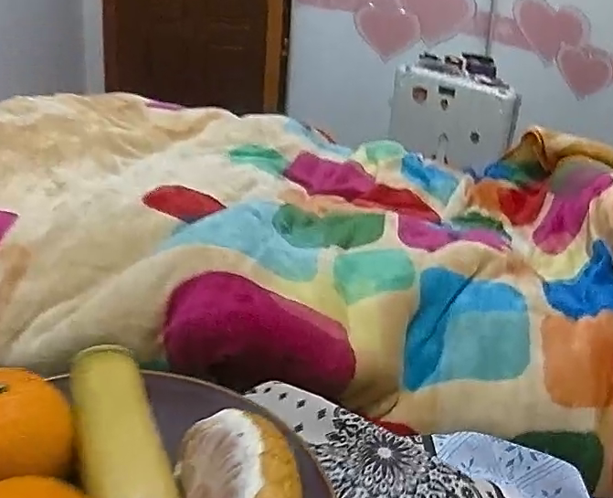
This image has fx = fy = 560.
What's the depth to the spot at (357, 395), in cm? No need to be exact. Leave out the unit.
43
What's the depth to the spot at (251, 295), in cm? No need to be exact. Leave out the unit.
42
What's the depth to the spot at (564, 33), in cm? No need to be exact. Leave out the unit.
175
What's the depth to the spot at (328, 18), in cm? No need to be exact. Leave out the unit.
189
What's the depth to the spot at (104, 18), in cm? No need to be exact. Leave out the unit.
250
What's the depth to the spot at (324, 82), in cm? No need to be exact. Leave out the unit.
197
